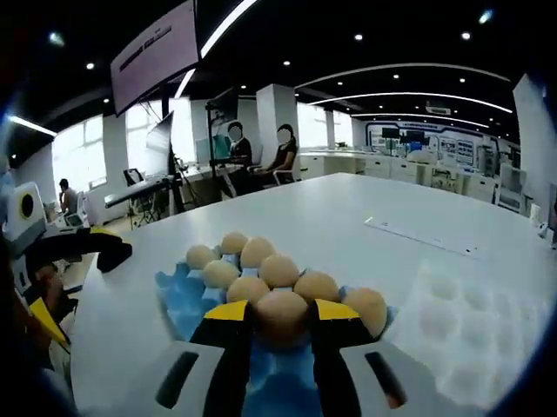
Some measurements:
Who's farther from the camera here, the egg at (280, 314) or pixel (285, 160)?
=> Pixel (285, 160).
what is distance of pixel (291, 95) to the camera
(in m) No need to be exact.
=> 4.10 m.
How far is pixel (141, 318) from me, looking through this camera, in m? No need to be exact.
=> 0.15 m.
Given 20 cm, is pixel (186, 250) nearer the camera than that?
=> No.
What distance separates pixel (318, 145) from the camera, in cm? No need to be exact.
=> 580 cm.
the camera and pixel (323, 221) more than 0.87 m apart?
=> No.
